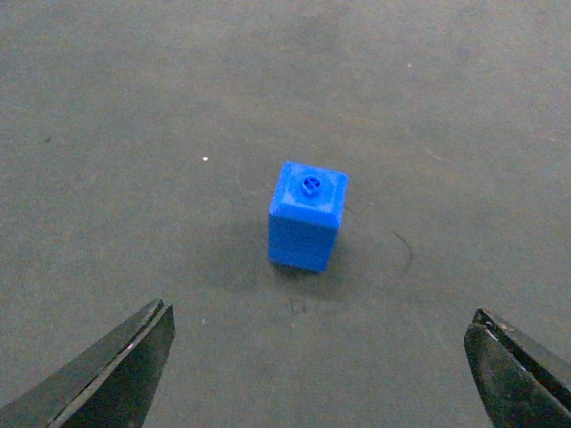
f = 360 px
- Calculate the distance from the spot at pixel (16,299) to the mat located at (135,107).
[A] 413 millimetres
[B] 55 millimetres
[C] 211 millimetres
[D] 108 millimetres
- [C]
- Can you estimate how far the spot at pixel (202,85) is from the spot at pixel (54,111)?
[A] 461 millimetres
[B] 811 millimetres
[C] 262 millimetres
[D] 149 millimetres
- [D]
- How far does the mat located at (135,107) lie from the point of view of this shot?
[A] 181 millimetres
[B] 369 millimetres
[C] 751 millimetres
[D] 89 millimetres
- [B]
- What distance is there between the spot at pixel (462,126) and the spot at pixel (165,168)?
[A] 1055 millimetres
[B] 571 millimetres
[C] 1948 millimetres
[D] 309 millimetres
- [D]
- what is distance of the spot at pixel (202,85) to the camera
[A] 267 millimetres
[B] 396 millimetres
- [B]
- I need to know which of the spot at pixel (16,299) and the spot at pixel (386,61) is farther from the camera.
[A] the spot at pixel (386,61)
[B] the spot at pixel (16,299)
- [A]
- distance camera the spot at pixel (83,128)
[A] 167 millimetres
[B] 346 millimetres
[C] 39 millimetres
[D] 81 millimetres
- [B]
